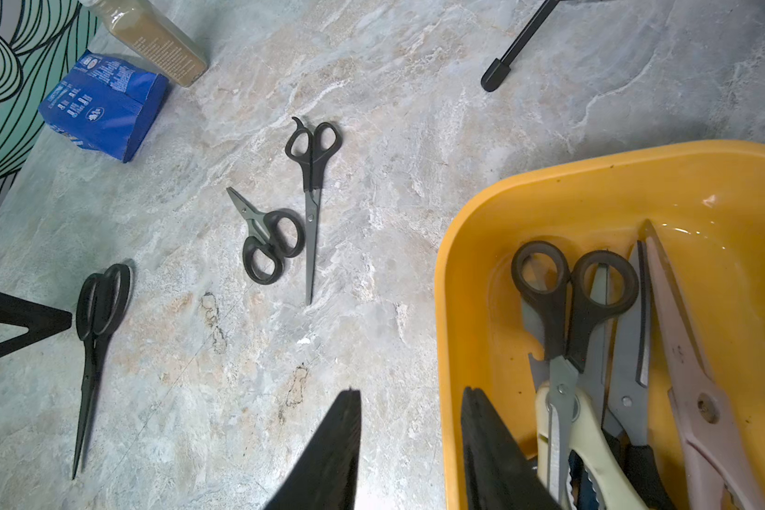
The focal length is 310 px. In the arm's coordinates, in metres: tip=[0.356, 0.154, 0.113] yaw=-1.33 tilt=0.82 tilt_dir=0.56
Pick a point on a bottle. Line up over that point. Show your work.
Bottle: pixel (125, 12)
Going straight down, the gripper lands at: (438, 384)
Offset right in the picture ~ -0.303 m
Offset up in the picture ~ 0.296 m
Picture right, in the arm's axes = (cos(yaw), sin(yaw)) = (cos(-1.33), sin(-1.33)) = (0.238, -0.971)
Picture up, in the arm's axes = (-sin(yaw), cos(yaw)) = (0.971, 0.238)
Move = offset right * picture right + offset up * picture up = -0.303 * (0.238, -0.971) + 0.296 * (0.971, 0.238) = (0.215, 0.365) m
New position = tip + move = (0.356, 0.154) + (0.215, 0.365) = (0.571, 0.519) m
Length of the move = sqrt(0.215**2 + 0.365**2) = 0.424 m
Lined up to begin with (within 0.02 m)? 0.424 >= 0.02, so no
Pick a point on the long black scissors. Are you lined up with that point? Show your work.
Long black scissors: pixel (104, 296)
Going straight down, the gripper lands at: (438, 384)
Offset right in the picture ~ -0.353 m
Offset up in the picture ~ 0.050 m
Picture right, in the arm's axes = (cos(yaw), sin(yaw)) = (cos(-1.33), sin(-1.33)) = (0.238, -0.971)
Picture up, in the arm's axes = (-sin(yaw), cos(yaw)) = (0.971, 0.238)
Move = offset right * picture right + offset up * picture up = -0.353 * (0.238, -0.971) + 0.050 * (0.971, 0.238) = (-0.035, 0.355) m
New position = tip + move = (0.356, 0.154) + (-0.035, 0.355) = (0.321, 0.509) m
Length of the move = sqrt((-0.035)**2 + 0.355**2) = 0.357 m
Lined up (within 0.02 m)? 0.357 >= 0.02, so no
